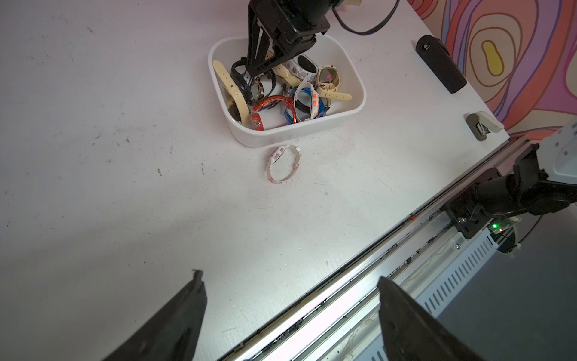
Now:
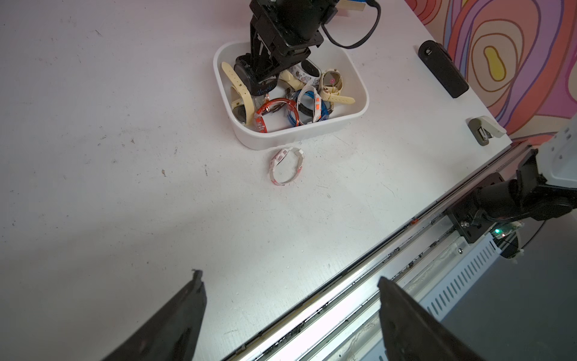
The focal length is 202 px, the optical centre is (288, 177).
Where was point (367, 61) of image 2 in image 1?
[365, 57]
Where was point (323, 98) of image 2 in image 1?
[320, 95]
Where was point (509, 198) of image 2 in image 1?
[506, 193]
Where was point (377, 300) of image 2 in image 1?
[375, 297]
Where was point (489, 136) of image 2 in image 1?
[486, 131]
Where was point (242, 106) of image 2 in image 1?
[236, 105]
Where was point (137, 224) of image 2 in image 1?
[133, 224]
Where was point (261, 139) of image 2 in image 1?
[257, 136]
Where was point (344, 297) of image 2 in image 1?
[342, 293]
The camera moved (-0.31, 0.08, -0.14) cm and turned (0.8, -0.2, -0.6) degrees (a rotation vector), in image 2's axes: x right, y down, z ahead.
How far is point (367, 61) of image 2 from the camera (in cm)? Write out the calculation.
Match in image 1: (365, 57)
Lens distortion: small, but non-square pixels can throw off triangulation
Estimated depth ≈ 48.1 cm
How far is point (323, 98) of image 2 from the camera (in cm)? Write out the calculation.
Match in image 1: (320, 95)
Lens distortion: small
With the camera's turn undone = (320, 95) rotated by (-0.8, 0.2, 0.6) degrees = (321, 99)
Shift in x = 321 - 323 = -2 px, too small to triangulate
Estimated depth ≈ 35.6 cm
